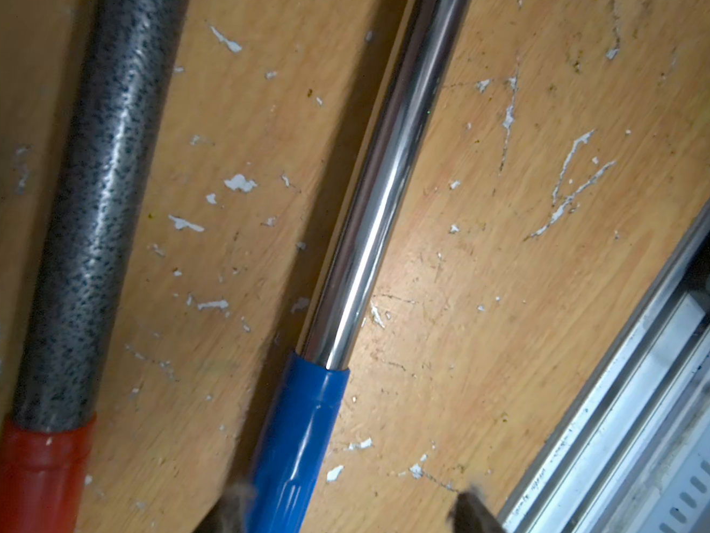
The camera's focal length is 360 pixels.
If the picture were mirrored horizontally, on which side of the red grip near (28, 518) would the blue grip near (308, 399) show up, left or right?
left

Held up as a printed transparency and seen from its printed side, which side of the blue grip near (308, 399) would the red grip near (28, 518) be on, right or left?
left

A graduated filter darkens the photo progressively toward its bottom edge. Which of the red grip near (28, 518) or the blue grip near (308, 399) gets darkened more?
the red grip

